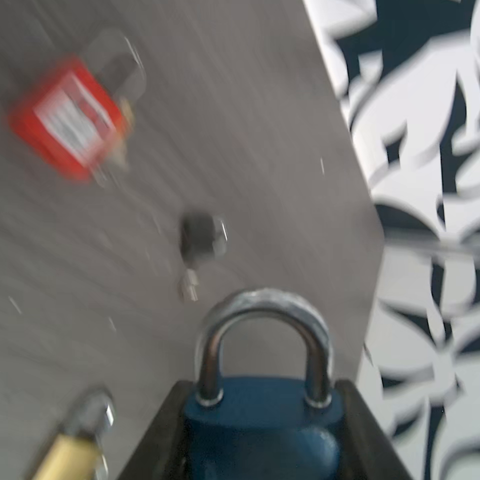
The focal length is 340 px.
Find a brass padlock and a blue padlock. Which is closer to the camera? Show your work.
Brass padlock: pixel (69, 472), depth ≈ 20.1 cm
Blue padlock: pixel (263, 425), depth ≈ 7.6 cm
Compare the depths: 7.6 < 20.1
Answer: blue padlock
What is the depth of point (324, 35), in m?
0.499
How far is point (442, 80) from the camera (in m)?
0.496
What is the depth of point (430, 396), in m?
0.663
